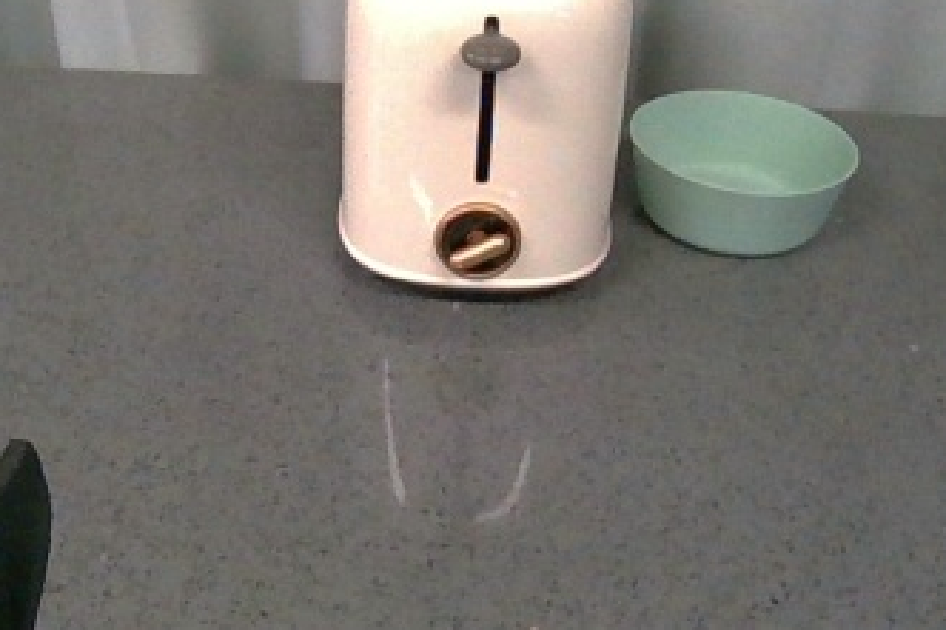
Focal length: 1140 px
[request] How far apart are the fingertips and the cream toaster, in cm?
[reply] 37.4 cm
